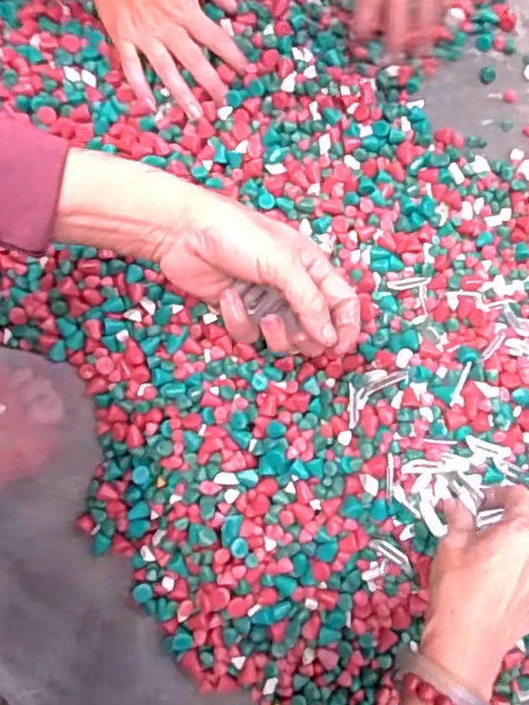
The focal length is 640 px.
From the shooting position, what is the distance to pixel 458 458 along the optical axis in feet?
1.477

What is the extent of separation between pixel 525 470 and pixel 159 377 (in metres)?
0.295

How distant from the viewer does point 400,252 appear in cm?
51.4

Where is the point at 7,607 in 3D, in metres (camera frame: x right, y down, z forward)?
(-0.182, 0.190, 0.516)

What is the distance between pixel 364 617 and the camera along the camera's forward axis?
18.40 inches

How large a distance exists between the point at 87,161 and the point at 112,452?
255 mm

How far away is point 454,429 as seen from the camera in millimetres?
455

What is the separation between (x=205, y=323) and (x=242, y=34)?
259 millimetres

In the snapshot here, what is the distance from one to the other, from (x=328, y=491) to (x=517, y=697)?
20.2 cm

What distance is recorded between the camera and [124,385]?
541 millimetres

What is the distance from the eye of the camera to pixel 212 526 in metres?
0.489

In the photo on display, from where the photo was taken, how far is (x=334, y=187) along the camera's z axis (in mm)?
532

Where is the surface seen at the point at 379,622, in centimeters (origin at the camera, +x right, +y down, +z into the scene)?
(8.9, 19.8, 46.2)

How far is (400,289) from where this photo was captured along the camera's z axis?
20.10 inches

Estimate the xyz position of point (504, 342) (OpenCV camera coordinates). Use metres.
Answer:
(0.187, -0.007, 0.465)

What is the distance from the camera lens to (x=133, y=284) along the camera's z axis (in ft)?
1.788
